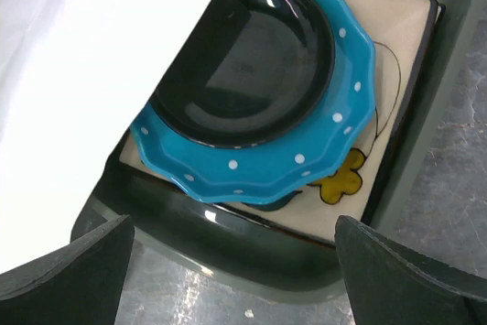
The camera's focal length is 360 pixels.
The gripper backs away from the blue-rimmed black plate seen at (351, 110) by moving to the left.
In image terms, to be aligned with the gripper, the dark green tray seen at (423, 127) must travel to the left.
